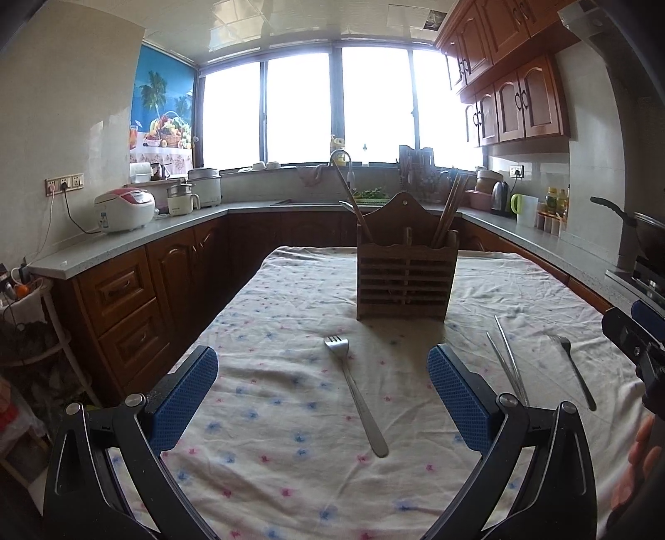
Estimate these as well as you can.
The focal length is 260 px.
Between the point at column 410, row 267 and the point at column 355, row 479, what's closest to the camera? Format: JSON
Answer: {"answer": "point at column 355, row 479"}
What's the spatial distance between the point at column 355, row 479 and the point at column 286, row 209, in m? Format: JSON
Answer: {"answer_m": 1.415}
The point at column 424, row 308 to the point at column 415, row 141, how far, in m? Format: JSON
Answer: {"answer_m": 1.961}
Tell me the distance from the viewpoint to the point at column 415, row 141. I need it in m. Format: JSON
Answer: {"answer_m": 1.821}
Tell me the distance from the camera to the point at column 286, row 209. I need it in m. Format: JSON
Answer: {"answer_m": 1.444}
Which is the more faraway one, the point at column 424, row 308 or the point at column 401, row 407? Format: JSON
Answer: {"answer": "point at column 424, row 308"}
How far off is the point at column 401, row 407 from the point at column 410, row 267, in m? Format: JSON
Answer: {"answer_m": 0.190}
